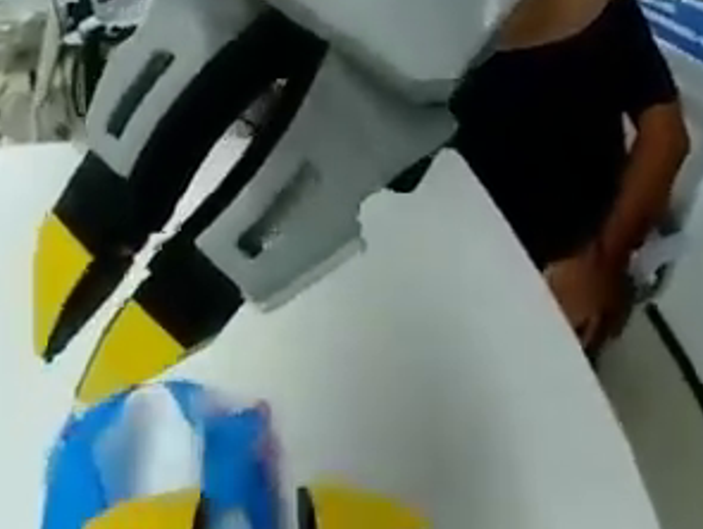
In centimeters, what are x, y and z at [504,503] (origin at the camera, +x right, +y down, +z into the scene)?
(8.8, 12.8, 24.6)

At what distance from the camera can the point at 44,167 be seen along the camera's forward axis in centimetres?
42.4

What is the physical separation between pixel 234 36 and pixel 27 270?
30.1cm

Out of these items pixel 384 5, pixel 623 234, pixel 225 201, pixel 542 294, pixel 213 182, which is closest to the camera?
pixel 384 5

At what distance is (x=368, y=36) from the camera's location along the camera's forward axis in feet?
0.256

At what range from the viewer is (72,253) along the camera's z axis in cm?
12.3

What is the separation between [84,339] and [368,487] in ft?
0.633

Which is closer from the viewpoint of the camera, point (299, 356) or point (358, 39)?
point (358, 39)

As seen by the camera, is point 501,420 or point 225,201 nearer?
point 225,201

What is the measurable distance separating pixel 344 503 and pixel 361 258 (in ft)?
0.980

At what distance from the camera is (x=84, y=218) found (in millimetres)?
122

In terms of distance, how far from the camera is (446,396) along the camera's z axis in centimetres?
29.8

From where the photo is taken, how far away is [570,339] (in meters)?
0.356

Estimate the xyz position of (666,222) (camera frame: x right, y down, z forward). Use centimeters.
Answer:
(70.1, -8.9, 95.1)

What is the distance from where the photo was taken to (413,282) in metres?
0.375

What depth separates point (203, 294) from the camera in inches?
4.77

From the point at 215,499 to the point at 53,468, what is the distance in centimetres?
6.9

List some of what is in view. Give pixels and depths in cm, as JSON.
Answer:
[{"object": "soft blue plastic pack", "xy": [191, 473], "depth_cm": 16.9}]
